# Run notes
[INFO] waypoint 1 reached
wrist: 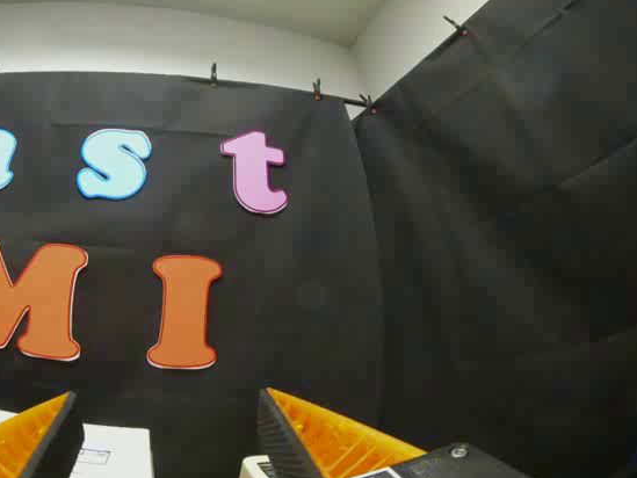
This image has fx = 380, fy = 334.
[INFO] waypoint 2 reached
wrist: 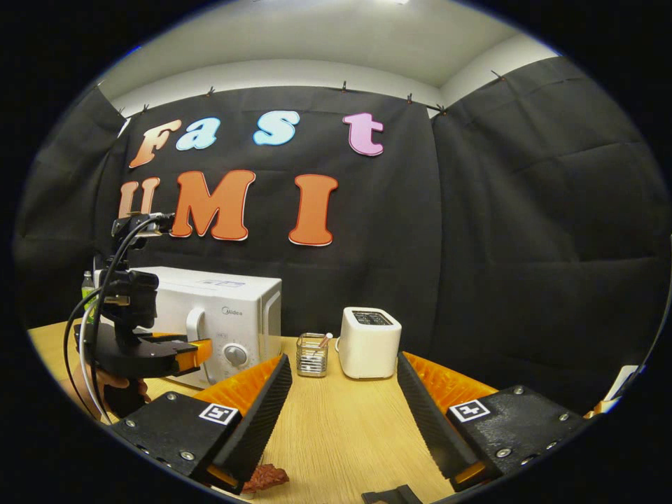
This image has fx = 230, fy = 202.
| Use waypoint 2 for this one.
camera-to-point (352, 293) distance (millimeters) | 811 |
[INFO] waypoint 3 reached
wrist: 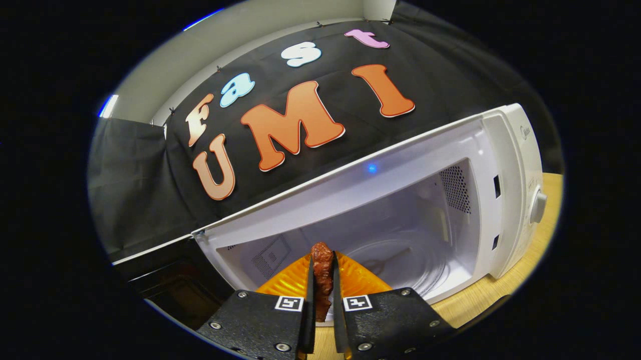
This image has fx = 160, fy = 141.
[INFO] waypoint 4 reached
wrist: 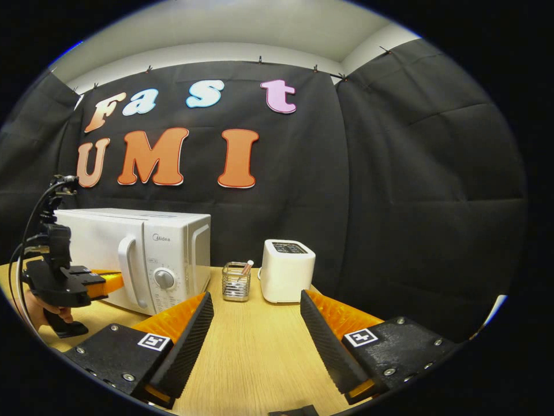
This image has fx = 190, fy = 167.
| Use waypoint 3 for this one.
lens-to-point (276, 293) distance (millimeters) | 69 |
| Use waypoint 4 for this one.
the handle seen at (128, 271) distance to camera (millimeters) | 216 |
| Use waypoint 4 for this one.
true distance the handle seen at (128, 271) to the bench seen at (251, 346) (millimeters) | 267 |
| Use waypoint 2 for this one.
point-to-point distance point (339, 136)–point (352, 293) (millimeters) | 738 |
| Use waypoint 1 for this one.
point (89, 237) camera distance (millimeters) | 721 |
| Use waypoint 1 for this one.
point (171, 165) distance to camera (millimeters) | 883 |
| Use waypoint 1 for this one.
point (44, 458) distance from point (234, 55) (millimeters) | 2369 |
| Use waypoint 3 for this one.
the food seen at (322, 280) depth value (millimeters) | 95 |
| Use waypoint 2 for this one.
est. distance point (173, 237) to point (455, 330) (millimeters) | 1166 |
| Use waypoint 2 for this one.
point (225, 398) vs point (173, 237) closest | point (225, 398) |
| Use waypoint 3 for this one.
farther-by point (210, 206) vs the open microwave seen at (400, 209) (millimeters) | 312 |
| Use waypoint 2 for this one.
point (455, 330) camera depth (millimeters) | 705 |
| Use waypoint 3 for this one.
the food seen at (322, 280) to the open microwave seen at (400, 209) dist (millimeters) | 293 |
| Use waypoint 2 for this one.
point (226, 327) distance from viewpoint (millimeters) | 299 |
